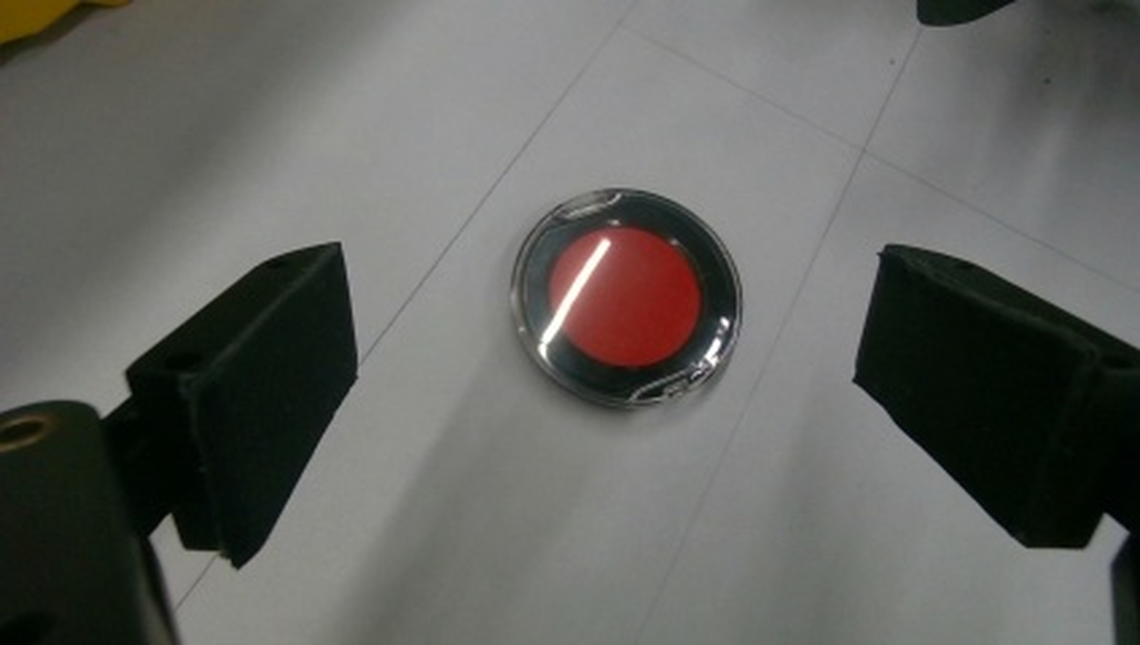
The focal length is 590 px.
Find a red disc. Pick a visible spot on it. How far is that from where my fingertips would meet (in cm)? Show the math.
Where the fingertips would meet: at (595, 297), depth ≈ 10.8 cm
Red disc: at (622, 272), depth ≈ 15.8 cm
Forward = object depth − fingertip depth = 15.8 − 10.8 = 5.0 cm
Right of the fingertips ≈ 0.9 cm
Down from the fingertips ≈ -0.9 cm
Straight-line distance = √(forward² + right² + down²) = √(5.0² + 0.9² + (-0.9)²) = 5.2 cm
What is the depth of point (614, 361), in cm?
14.9
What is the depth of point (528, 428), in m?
0.149
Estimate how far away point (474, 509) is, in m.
0.141
